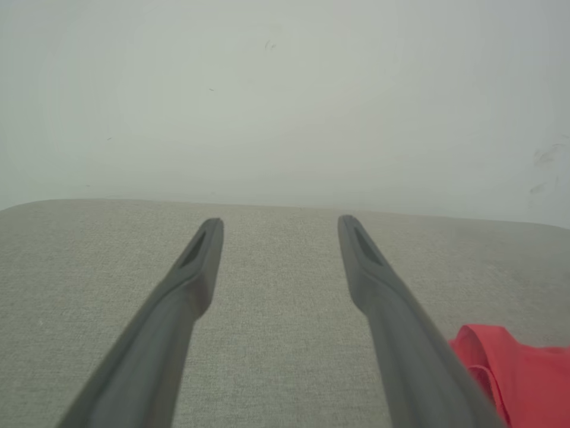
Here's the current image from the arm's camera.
**In this picture, how far from the camera is point (127, 186) in cm?**
64.7 cm or so.

**How much distance separates the camera from point (184, 304) in cm?**
7.4 cm from the camera.

**In this picture, how far from the camera is point (498, 106) in cm?**
I'd estimate 62.5 cm.

**Please report the distance between the lens and point (390, 353). Measure in cm.**
Approximately 6.2 cm.

**From where this photo was taken, how far away is point (304, 302) in cm?**
I'd say 29.4 cm.

**Is point (271, 222) nearer to the point the photo was taken from than point (405, 199)? Answer yes or no.**
yes

**Estimate the true distance between point (498, 106) and point (127, 186). Measure in cm.**
About 85.3 cm apart.

